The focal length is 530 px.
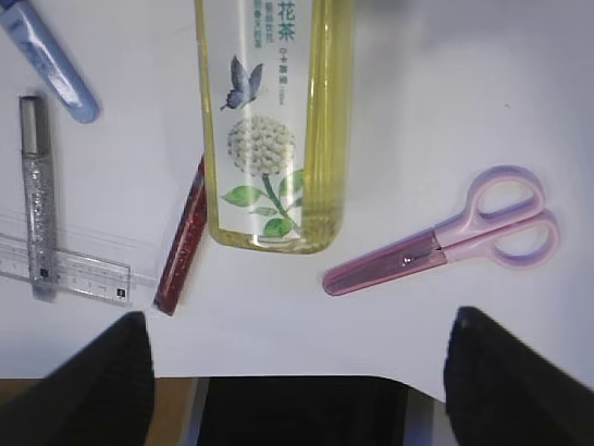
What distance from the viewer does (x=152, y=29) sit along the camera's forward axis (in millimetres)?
270

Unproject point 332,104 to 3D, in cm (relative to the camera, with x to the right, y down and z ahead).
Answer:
(1.4, -4.8, 21.4)

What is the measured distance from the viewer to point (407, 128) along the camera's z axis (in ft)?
0.857

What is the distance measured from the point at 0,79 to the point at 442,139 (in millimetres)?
243

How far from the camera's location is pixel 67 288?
340mm

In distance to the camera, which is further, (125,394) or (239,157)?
(239,157)

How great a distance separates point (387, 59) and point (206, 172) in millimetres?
101

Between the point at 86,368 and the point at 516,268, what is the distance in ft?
0.760

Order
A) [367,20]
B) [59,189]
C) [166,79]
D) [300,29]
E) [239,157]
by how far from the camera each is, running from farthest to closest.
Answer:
[59,189] > [166,79] > [367,20] > [239,157] > [300,29]

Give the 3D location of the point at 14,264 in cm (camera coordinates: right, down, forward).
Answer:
(-18.0, 2.7, 34.4)

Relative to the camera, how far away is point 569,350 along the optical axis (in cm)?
28.8

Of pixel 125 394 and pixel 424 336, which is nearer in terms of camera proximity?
pixel 125 394

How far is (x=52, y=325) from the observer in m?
0.364

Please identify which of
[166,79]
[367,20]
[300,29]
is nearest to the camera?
[300,29]

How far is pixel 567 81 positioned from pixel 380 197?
0.100 m

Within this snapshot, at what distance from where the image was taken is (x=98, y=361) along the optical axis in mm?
93

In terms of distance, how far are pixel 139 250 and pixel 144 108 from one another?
8.7cm

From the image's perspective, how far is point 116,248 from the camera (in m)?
0.327

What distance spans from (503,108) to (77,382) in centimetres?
22.2

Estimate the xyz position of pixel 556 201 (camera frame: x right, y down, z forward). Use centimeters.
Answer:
(12.6, -1.0, 25.9)

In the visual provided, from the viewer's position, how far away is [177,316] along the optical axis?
337 millimetres

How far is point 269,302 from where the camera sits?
12.52 inches

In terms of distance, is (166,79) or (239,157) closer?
(239,157)
